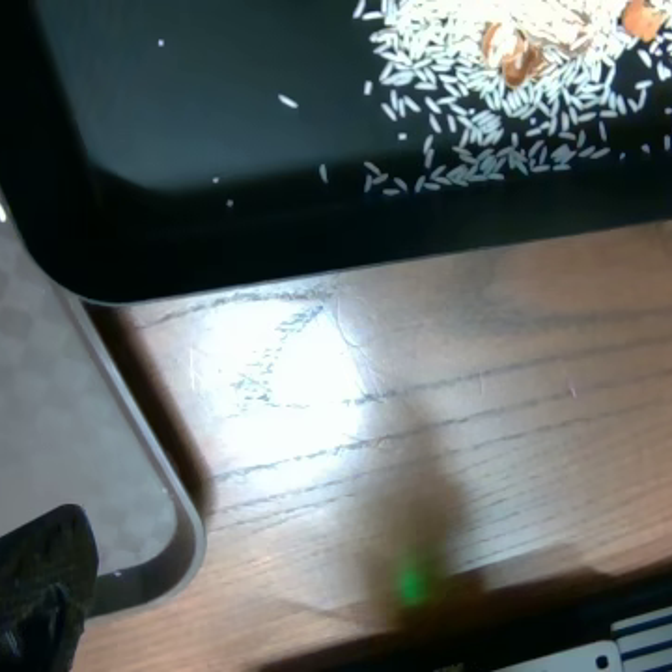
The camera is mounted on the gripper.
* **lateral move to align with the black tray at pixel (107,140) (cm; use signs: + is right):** -9.2
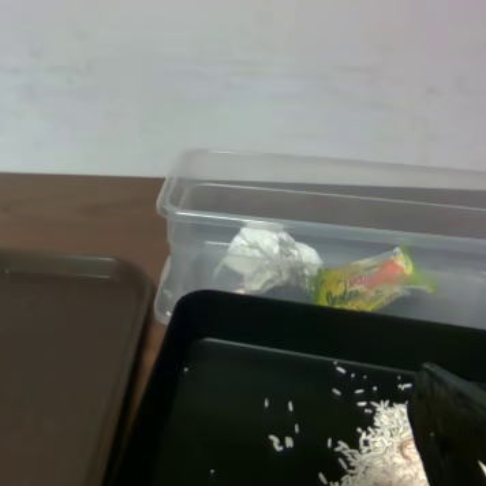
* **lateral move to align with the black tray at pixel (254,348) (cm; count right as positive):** 5.4
